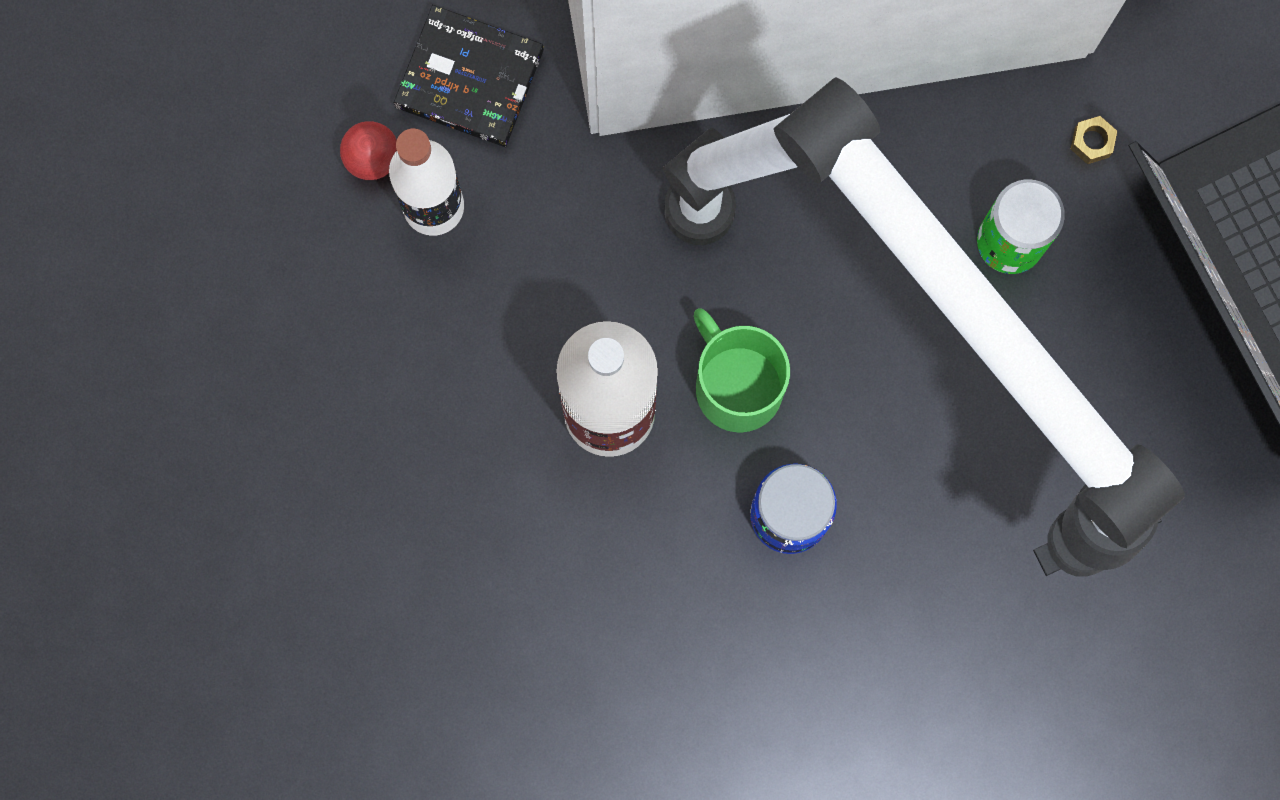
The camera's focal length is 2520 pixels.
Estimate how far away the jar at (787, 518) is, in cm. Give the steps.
Actual size ≈ 8.8 cm
Opposite edges: (773, 549), (813, 468)
Size in the image = √((813 − 773)² + (549 − 468)²) = 90 px
Distance from the camera = focal length × actual size ÷ size in the image = 2520 × 8.8 ÷ 90 = 246.4 cm
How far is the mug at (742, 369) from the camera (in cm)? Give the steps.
Actual size ≈ 9.9 cm
Opposite edges: (741, 326), (744, 431)
Size in the image = √((744 − 741)² + (431 − 326)²) = 105 px
Distance from the camera = focal length × actual size ÷ size in the image = 2520 × 9.9 ÷ 105 = 237.6 cm
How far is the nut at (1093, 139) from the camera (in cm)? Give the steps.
Actual size ≈ 4.8 cm
Opposite edges: (1089, 163), (1098, 116)
Size in the image = √((1098 − 1089)² + (163 − 116)²) = 48 px
Distance from the camera = focal length × actual size ÷ size in the image = 2520 × 4.8 ÷ 48 = 252.0 cm
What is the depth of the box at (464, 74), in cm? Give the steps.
Actual size ≈ 11.8 cm
Opposite edges: (412, 55), (525, 96)
Size in the image = √((525 − 412)² + (96 − 55)²) = 120 px
Distance from the camera = focal length × actual size ÷ size in the image = 2520 × 11.8 ÷ 120 = 247.8 cm
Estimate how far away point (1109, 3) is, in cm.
230.7
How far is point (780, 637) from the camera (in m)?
2.392
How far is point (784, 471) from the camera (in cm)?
230.6
